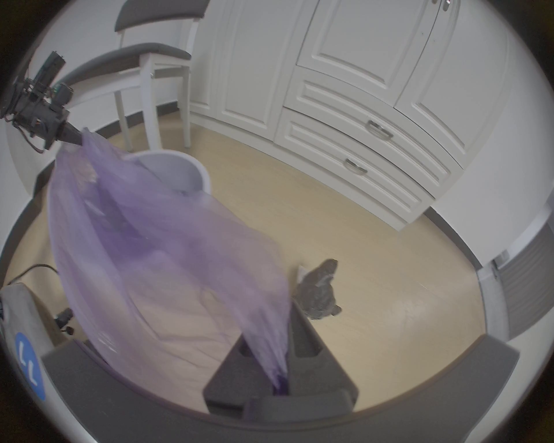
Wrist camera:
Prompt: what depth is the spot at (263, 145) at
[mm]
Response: Around 739 millimetres

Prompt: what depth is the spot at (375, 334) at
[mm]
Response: Around 332 millimetres

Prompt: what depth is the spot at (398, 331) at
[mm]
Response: Around 344 millimetres

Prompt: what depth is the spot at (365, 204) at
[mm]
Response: Around 675 millimetres

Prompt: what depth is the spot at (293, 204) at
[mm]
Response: Around 573 millimetres

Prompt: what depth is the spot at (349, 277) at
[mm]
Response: Around 436 millimetres

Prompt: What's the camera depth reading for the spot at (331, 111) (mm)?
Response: Around 479 millimetres

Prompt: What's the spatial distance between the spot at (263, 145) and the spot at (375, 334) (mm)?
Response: Around 920 millimetres

